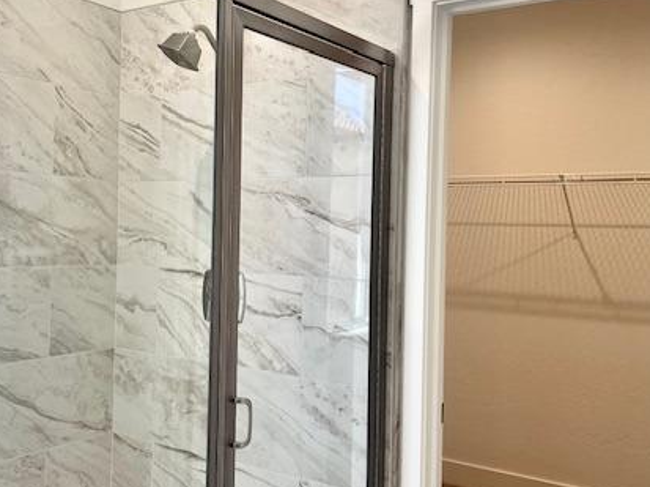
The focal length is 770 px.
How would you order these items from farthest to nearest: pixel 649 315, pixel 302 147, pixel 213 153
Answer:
1. pixel 649 315
2. pixel 302 147
3. pixel 213 153

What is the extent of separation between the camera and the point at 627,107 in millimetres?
3871

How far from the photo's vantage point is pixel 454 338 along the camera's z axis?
14.4ft

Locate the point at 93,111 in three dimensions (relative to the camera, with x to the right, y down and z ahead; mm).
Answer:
(-596, -341, 1932)

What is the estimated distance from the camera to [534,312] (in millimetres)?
4134

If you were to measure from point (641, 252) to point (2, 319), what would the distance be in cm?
317

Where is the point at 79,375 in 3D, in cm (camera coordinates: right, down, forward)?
(-63, 34, 192)

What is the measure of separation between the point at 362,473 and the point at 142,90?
1.24 metres

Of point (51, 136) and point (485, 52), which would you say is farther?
point (485, 52)

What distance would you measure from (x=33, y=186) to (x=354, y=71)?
2.96 feet

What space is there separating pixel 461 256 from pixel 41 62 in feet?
9.74

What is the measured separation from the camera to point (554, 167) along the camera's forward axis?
13.3 ft

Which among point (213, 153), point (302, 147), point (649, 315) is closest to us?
point (213, 153)

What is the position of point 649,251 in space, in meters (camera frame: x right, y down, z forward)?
(1.55, 0.04, 3.81)

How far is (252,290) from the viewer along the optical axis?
1.87 meters

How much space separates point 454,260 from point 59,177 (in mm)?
2899

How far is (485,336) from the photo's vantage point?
4.28 m

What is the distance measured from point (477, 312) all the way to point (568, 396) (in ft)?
2.08

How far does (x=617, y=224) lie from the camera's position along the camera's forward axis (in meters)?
3.89

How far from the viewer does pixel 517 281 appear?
417 cm

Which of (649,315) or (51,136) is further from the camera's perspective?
(649,315)

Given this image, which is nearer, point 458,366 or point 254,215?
point 254,215

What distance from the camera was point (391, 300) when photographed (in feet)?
7.24
